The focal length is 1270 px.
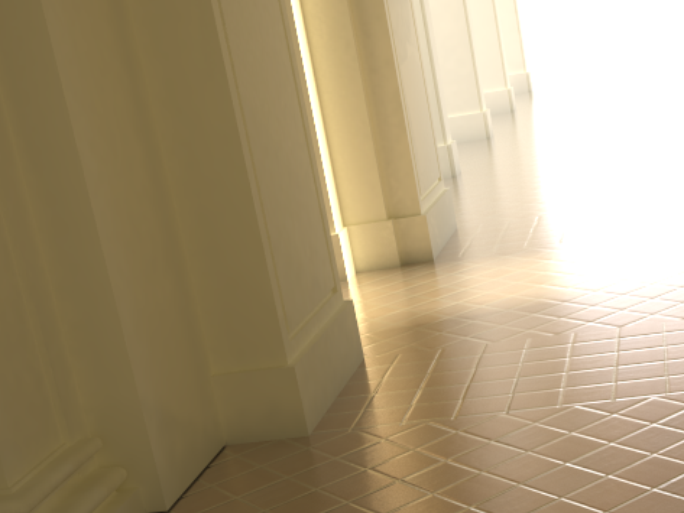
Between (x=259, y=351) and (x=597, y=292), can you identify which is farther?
(x=597, y=292)

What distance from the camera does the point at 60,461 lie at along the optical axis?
6.06 meters

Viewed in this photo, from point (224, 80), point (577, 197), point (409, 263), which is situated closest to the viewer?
point (224, 80)

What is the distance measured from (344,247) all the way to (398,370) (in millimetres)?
3279

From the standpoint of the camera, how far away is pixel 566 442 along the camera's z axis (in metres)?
6.32

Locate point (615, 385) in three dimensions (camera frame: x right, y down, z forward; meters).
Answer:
(1.55, 0.73, 7.07)

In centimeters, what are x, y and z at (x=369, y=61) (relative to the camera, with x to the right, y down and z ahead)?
(25, -170, 1131)

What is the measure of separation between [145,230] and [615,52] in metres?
30.4

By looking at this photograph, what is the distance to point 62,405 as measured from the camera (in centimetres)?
626

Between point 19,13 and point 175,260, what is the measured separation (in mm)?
1610

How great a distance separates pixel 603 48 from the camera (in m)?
38.2

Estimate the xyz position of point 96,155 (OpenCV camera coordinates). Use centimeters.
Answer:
(-117, -48, 632)

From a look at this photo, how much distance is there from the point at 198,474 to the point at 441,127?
10250 millimetres

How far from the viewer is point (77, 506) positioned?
19.6 ft

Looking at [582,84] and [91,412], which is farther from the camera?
[582,84]

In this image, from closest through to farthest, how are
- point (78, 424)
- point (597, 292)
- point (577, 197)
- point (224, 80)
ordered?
point (78, 424), point (224, 80), point (597, 292), point (577, 197)

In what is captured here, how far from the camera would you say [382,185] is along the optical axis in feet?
37.7

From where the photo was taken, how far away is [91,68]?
21.1ft

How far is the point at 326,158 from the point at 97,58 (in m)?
4.93

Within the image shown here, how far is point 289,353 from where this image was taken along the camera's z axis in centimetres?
729

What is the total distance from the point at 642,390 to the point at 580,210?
5926 mm

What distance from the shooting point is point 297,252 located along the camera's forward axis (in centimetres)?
770

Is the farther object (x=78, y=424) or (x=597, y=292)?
(x=597, y=292)
